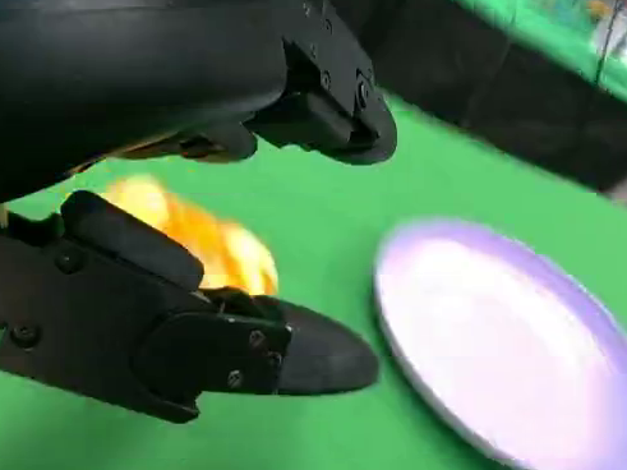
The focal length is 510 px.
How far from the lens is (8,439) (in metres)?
0.189

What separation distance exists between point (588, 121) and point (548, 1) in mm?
392

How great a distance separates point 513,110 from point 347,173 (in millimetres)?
723

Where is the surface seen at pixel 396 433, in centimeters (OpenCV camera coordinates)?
(4.1, 10.0, 25.2)

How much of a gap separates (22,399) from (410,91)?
97.7 cm

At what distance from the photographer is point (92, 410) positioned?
0.210 metres

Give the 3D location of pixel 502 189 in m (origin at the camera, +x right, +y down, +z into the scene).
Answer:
(0.197, -0.047, 0.531)

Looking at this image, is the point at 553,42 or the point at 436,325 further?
the point at 553,42

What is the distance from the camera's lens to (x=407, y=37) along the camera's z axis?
1.015 metres

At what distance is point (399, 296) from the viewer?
325mm

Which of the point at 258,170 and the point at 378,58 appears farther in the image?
the point at 378,58

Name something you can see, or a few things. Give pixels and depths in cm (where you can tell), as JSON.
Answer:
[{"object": "bread", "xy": [194, 240]}, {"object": "plate", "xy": [520, 363], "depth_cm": 31.9}]

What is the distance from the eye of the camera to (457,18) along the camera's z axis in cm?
98.3

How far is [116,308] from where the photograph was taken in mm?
85

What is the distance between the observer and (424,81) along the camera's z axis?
1034 millimetres

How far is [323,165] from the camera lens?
44.6 cm

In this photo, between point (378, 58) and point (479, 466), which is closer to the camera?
point (479, 466)

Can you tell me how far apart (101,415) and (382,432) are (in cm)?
13.2
